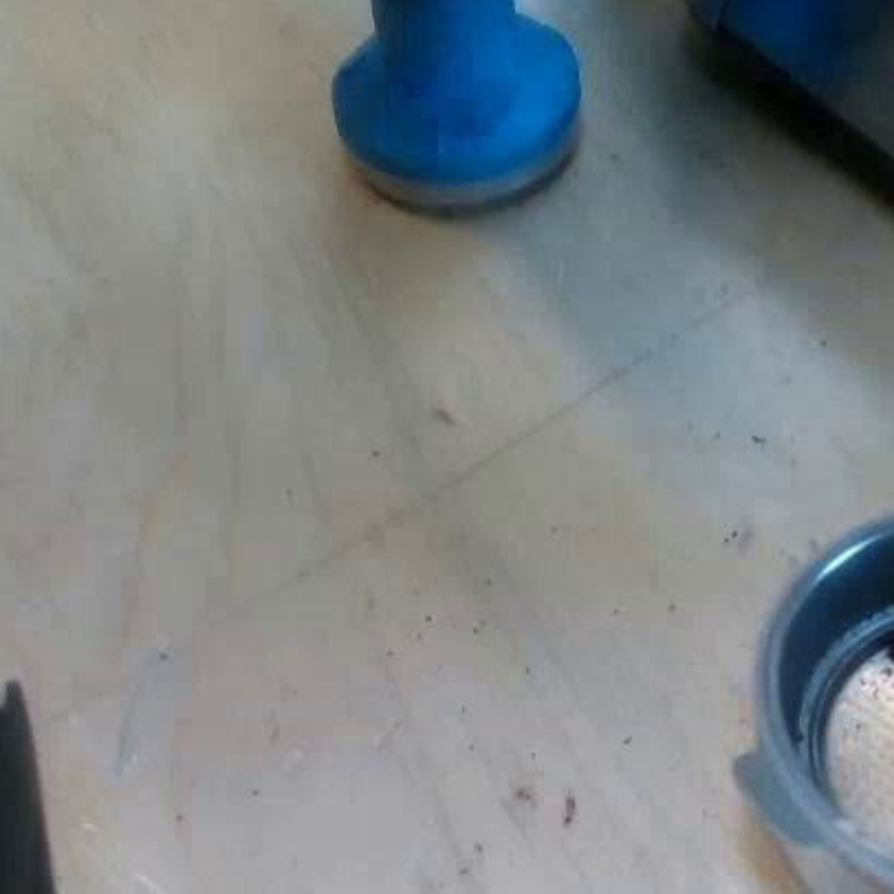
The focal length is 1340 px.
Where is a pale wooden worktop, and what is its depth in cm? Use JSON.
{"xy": [210, 511], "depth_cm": 23.4}
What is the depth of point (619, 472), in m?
0.233
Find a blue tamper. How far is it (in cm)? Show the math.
Position in the image: (454, 93)
Endpoints: (333, 88), (580, 88)
Apparent span = 580 - 333 = 247 px
Real span ~ 4.9 cm
Depth = focal length * real span / apparent span = 1340 * 4.9 / 247 = 26.6 cm
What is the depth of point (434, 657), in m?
0.216
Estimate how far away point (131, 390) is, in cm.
25.0
